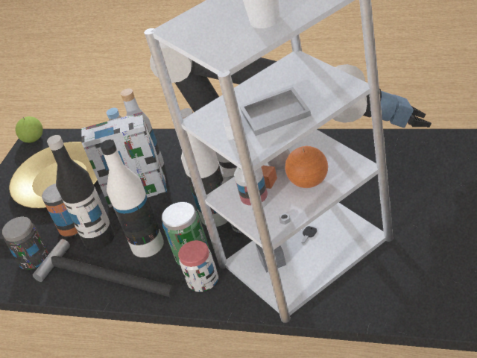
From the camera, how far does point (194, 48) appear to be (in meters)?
1.189

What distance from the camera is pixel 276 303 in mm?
1518

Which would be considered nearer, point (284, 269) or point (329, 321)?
point (329, 321)

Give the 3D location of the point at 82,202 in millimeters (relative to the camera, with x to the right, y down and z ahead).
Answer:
(-343, 52, 1662)

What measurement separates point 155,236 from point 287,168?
400 millimetres

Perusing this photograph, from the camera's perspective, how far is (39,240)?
1727mm

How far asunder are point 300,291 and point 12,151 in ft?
3.340

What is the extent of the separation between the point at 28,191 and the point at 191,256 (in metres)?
0.626

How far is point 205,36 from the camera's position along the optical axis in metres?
1.212

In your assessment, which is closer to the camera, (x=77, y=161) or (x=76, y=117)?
(x=77, y=161)

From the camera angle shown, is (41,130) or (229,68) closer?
(229,68)

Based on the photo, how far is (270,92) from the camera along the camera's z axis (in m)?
1.396

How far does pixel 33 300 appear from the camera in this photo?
167.4 cm

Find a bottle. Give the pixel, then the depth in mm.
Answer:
(131, 204), 1602 mm

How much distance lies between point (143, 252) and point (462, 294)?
690 millimetres

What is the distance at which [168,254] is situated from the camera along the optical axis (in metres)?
1.697

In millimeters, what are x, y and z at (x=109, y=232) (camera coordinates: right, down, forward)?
(-300, 124, 1753)

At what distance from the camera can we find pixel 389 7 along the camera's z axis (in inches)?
161.31
